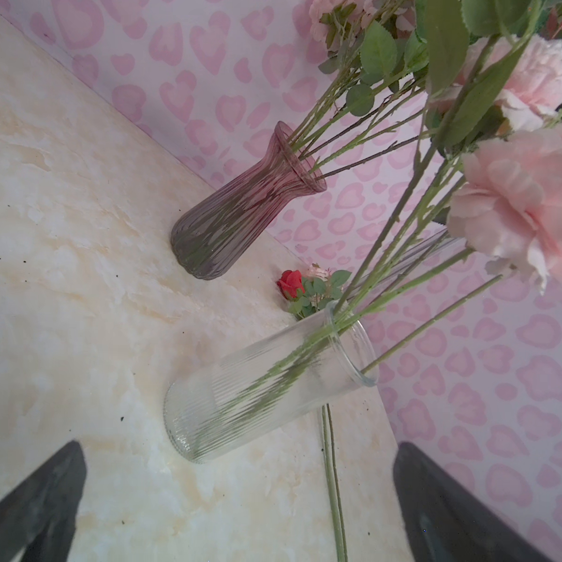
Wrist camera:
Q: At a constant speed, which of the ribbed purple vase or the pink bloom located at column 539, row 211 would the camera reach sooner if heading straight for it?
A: the pink bloom
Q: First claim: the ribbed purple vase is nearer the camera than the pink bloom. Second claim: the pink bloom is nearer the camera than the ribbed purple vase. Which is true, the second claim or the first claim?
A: the second claim
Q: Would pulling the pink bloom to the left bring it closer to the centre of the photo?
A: yes
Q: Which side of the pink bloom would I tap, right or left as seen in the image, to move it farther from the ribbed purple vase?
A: left
